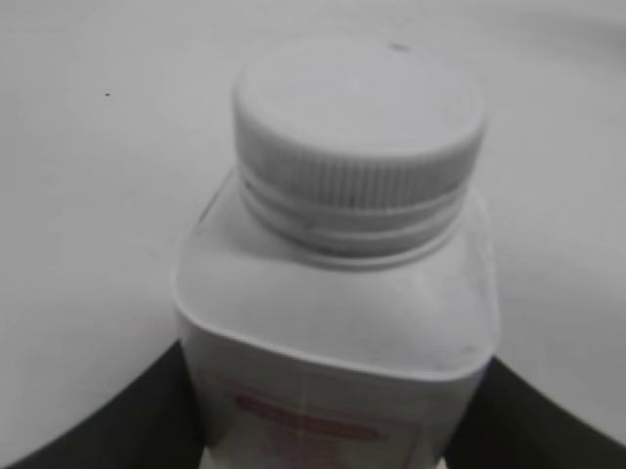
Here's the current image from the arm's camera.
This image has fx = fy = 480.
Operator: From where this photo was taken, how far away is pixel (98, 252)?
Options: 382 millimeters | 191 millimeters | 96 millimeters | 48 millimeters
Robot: 191 millimeters
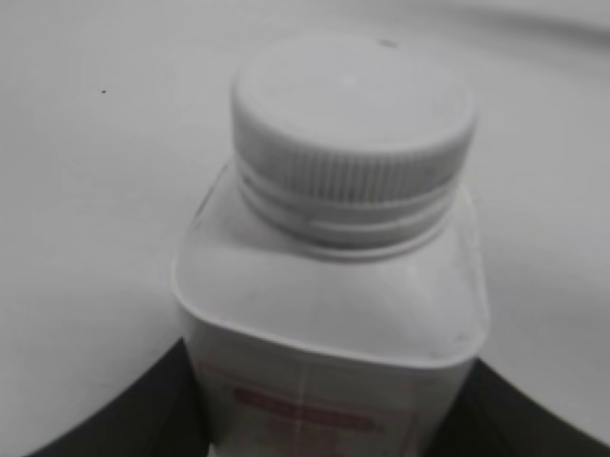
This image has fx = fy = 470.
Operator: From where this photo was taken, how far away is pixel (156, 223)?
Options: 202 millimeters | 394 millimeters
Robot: 202 millimeters
